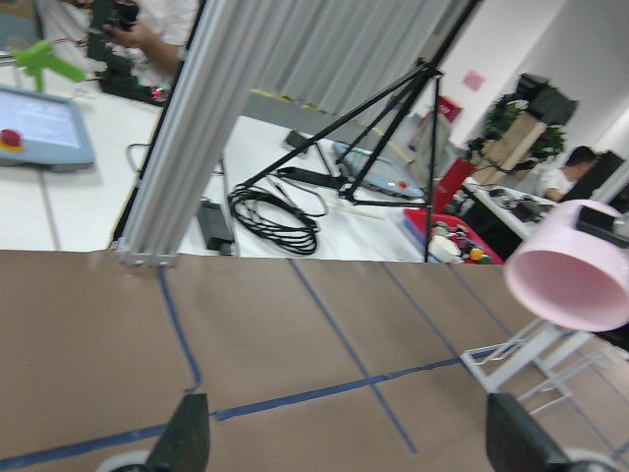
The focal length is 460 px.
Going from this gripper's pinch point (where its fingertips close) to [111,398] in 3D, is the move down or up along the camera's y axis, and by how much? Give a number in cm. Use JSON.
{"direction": "down", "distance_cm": 9.3}

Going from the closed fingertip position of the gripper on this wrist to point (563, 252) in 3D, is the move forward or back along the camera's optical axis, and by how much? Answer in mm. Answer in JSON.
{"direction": "forward", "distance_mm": 193}

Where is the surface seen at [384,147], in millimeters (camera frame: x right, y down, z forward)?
(166, -223, 1116)

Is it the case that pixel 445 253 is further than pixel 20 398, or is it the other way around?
pixel 445 253

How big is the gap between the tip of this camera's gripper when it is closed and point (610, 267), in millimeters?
276

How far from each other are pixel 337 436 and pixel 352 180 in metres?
0.801

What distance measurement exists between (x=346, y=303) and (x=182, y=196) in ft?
1.113

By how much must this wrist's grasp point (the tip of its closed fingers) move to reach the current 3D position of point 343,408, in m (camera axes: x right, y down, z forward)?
(0.021, 0.155, 0.407)

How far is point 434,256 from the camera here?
115.4cm

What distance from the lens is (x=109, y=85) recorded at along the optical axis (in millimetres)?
1039

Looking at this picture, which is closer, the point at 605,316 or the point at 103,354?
the point at 605,316

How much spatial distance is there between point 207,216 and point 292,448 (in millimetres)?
450

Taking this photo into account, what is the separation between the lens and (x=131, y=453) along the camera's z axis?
39.9 cm

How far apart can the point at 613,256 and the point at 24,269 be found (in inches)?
21.65

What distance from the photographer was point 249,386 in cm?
51.8

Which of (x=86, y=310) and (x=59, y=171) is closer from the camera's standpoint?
(x=86, y=310)

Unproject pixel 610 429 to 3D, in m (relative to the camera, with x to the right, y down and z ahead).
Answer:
(0.568, 0.370, 0.877)

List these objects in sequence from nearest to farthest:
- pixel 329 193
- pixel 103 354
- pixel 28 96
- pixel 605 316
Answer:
pixel 605 316 < pixel 103 354 < pixel 28 96 < pixel 329 193

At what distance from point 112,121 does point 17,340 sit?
648 mm

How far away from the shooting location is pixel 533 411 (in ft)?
2.558

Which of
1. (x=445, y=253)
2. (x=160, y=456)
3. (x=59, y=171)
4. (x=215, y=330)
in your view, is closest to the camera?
(x=160, y=456)

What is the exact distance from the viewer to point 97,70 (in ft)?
3.492

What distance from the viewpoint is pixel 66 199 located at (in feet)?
2.307

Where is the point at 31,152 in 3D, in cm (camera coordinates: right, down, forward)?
(-43.5, -13.0, 69.5)

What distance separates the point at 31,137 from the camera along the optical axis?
727mm

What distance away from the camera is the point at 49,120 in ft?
2.573

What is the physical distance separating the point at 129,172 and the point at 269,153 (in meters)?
0.471
